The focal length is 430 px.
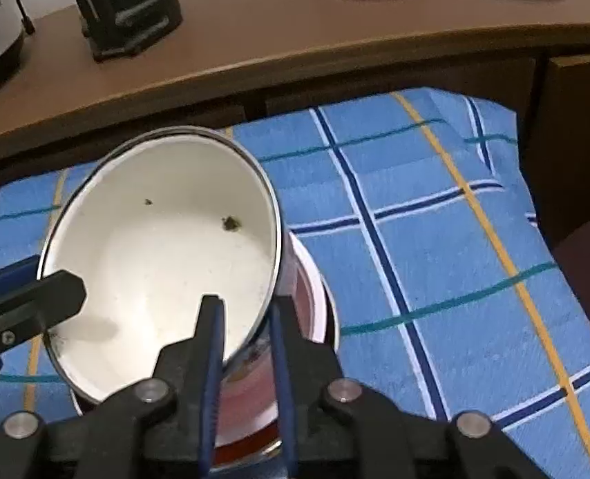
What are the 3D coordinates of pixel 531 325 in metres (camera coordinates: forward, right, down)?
(0.227, 0.147, 0.055)

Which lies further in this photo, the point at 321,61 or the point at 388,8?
the point at 388,8

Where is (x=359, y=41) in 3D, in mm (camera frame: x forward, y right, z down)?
(360, 64, -182)

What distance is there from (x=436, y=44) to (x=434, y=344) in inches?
11.60

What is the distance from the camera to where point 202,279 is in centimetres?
17.3

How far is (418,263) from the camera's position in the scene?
0.265 meters

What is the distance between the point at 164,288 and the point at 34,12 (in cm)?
70.3

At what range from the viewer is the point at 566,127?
1.589 feet

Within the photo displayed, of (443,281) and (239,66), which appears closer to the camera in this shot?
(443,281)

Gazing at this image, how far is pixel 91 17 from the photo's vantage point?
34.7 centimetres

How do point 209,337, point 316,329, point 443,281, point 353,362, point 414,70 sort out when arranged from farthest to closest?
point 414,70, point 443,281, point 353,362, point 316,329, point 209,337

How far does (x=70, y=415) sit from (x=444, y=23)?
1.541 feet

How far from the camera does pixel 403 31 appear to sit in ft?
1.205

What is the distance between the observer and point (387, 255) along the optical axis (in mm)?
271

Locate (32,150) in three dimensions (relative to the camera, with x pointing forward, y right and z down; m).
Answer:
(0.363, -0.267, -0.088)

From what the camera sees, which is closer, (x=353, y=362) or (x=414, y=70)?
(x=353, y=362)

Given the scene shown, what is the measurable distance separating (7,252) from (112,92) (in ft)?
0.578

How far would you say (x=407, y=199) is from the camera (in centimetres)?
29.6

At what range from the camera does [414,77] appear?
1.309 feet

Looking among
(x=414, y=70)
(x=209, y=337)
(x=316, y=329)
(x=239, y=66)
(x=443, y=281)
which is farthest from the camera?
(x=414, y=70)

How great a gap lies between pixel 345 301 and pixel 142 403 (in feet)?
0.621

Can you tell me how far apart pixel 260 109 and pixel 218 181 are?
24.4 cm

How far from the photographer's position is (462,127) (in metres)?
0.361
